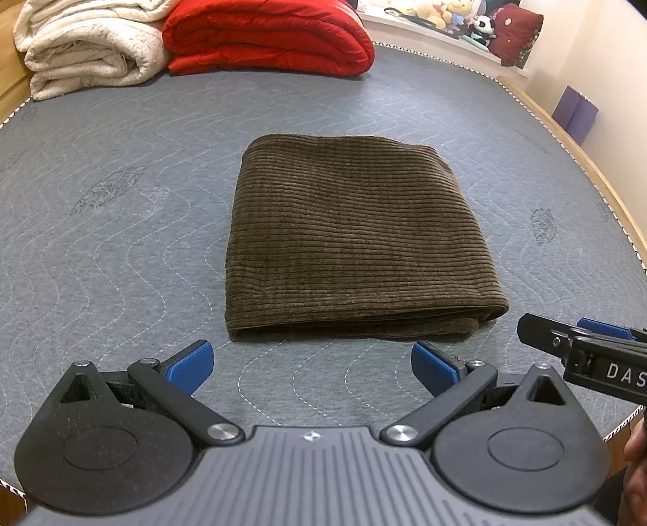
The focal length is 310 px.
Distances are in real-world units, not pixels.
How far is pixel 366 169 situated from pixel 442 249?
137 millimetres

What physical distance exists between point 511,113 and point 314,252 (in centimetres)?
115.6

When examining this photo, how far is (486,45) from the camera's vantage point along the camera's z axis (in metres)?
1.165

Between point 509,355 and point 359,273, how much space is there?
232mm

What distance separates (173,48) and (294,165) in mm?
665

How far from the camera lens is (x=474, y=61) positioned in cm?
116.3

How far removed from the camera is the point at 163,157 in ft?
1.441

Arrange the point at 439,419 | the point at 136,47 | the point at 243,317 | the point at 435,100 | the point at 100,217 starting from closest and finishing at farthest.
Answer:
the point at 439,419 → the point at 243,317 → the point at 100,217 → the point at 136,47 → the point at 435,100

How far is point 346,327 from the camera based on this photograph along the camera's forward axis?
315mm

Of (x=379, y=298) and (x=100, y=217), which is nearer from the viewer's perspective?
(x=379, y=298)

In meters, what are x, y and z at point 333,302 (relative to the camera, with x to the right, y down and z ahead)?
(0.009, 0.037, 0.279)

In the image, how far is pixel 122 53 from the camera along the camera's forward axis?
0.554 meters

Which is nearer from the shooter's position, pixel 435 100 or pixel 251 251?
pixel 251 251

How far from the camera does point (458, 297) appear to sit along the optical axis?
298 mm

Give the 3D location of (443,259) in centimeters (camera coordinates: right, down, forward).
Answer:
(13.6, -0.4, 32.7)

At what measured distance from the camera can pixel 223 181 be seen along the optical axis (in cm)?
42.1

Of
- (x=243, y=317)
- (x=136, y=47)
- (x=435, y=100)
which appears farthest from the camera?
(x=435, y=100)

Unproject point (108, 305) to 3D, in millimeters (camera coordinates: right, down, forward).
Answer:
(-243, 47, 280)

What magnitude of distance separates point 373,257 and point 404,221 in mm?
72

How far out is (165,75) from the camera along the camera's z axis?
2.190ft

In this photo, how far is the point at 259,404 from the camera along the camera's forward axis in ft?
0.836

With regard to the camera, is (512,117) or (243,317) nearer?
(243,317)

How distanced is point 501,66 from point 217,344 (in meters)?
1.786
